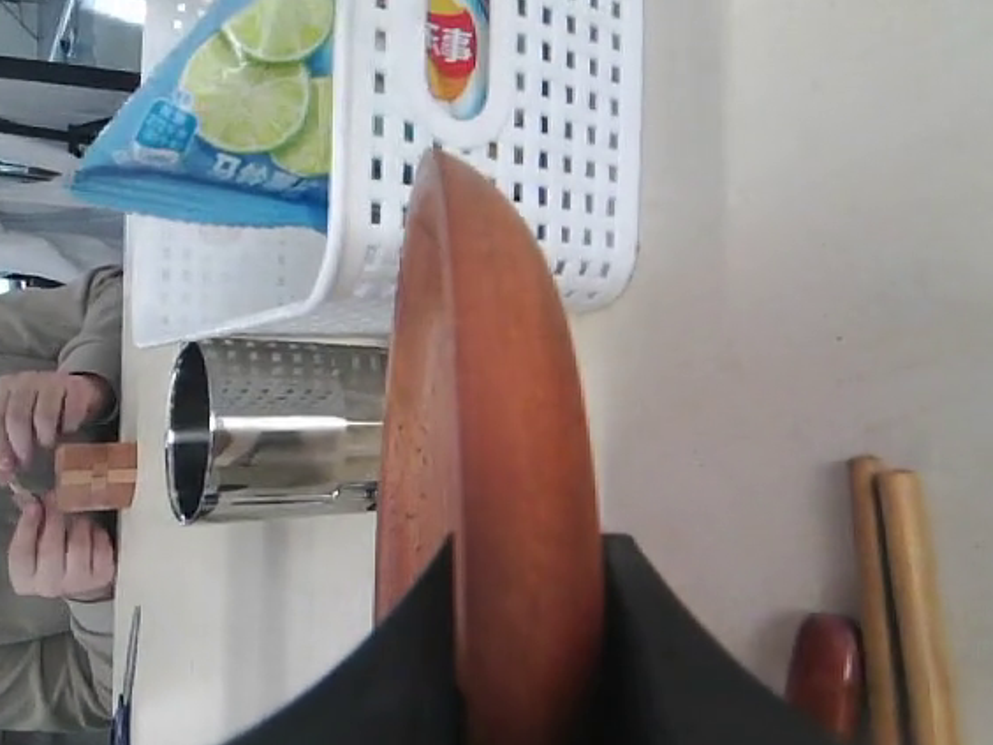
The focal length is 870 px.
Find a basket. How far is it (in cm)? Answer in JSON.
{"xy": [551, 138], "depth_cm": 22.1}
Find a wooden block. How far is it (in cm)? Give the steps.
Position in the image: (94, 474)
Edges: (95, 444), (95, 509)
Apparent size = 509 − 444 = 65 px
True size ≈ 5.8 cm
Distance = focal length × true size ÷ apparent size = 870 × 5.8 ÷ 65 = 77.6 cm
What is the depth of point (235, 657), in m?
0.53
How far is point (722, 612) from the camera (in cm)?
20.6
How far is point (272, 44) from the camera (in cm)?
18.9
